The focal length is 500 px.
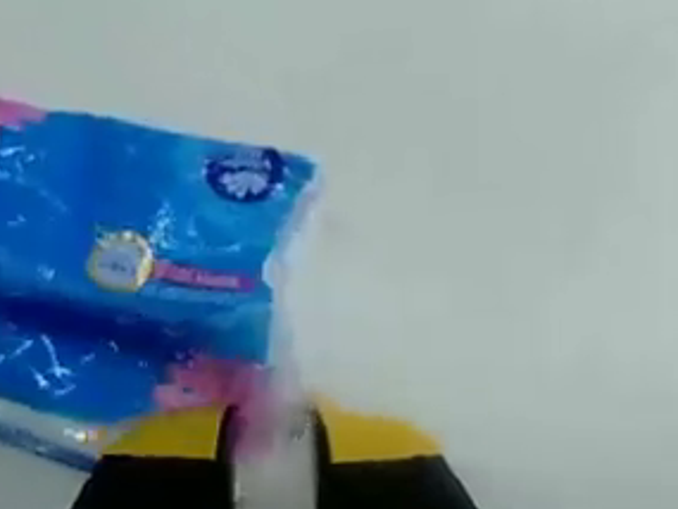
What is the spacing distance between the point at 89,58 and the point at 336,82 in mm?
92

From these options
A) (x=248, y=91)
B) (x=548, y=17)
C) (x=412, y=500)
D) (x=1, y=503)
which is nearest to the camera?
(x=412, y=500)

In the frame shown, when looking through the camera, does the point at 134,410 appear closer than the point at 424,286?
Yes

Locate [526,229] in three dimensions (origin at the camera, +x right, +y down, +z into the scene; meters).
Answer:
(0.064, -0.007, 0.163)

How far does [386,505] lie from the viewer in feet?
0.247

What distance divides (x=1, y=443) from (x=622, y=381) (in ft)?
0.660

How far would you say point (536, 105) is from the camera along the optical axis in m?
0.178

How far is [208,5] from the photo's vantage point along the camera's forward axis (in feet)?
0.559

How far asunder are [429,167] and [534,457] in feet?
0.331

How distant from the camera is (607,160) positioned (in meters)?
0.176

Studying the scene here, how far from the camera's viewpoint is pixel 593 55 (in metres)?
0.191

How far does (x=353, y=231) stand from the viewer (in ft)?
0.505

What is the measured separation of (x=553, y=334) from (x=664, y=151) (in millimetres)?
103

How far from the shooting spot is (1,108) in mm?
125

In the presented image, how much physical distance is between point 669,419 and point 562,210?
9.1cm

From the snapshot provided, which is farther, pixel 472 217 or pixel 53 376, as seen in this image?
pixel 472 217

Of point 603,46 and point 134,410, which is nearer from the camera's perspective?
point 134,410

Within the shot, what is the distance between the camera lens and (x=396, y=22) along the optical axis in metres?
0.179

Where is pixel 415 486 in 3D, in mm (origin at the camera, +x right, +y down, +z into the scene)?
(14, 40, 80)

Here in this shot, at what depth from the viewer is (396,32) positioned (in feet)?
0.584

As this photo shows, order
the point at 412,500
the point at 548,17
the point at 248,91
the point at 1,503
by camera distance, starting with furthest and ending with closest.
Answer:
the point at 548,17 → the point at 248,91 → the point at 1,503 → the point at 412,500

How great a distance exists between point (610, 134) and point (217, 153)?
15.3cm

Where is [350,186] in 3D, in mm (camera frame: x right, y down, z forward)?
(4, -21, 158)
